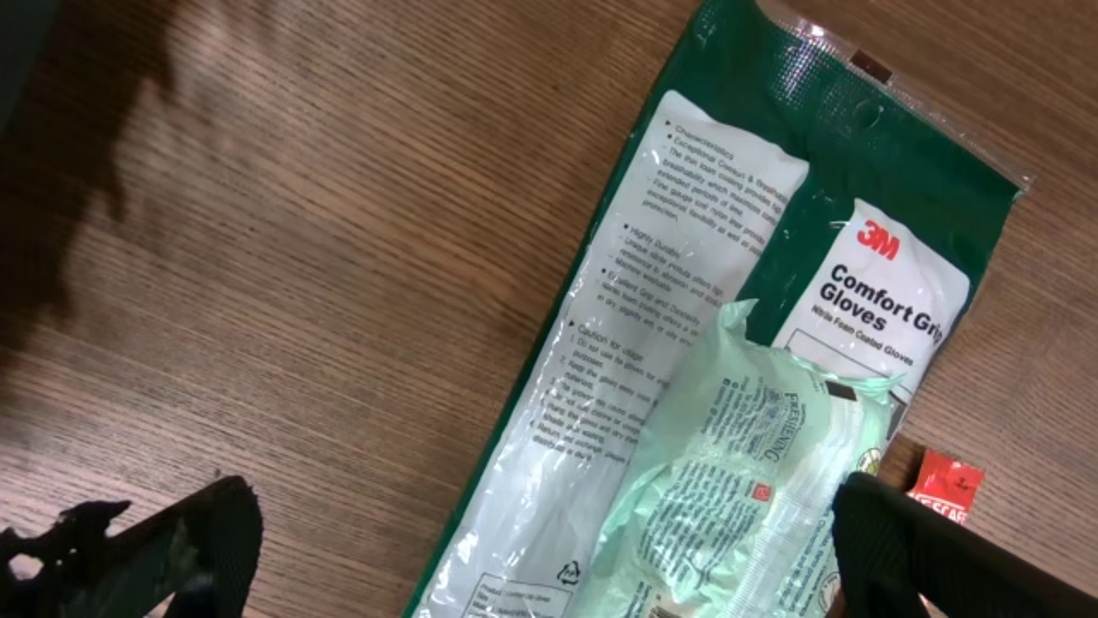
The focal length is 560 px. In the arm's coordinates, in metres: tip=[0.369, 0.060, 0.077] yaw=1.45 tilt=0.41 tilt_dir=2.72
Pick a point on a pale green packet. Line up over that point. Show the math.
Pale green packet: at (760, 431)
Where the gripper would land: (514, 396)
Error right in the picture ≈ 0.064 m
Error up in the picture ≈ -0.002 m
Picture right, in the arm's axes = (cos(yaw), sin(yaw)) = (cos(1.45), sin(1.45)) = (0.121, 0.993)
Picture up, in the arm's axes = (-sin(yaw), cos(yaw)) = (-0.993, 0.121)
Move = error right × picture right + error up × picture up = 0.064 × (0.121, 0.993) + (-0.002) × (-0.993, 0.121) = (0.010, 0.063) m
New position = tip + move = (0.369, 0.060) + (0.010, 0.063) = (0.379, 0.123) m
Length of the move = √(0.010² + 0.063²) = 0.064 m
Lined up already (within 0.02 m)? 0.064 ≥ 0.02, so no
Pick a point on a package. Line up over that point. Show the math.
Package: at (798, 198)
Where the gripper would land: (514, 396)
Error right in the picture ≈ 0.091 m
Error up in the picture ≈ 0.064 m
Picture right, in the arm's axes = (cos(yaw), sin(yaw)) = (cos(1.45), sin(1.45)) = (0.121, 0.993)
Picture up, in the arm's axes = (-sin(yaw), cos(yaw)) = (-0.993, 0.121)
Move = error right × picture right + error up × picture up = 0.091 × (0.121, 0.993) + 0.064 × (-0.993, 0.121) = (-0.053, 0.098) m
New position = tip + move = (0.369, 0.060) + (-0.053, 0.098) = (0.316, 0.158) m
Length of the move = √((-0.053)² + 0.098²) = 0.111 m
Lined up already (within 0.02 m)? 0.111 ≥ 0.02, so no
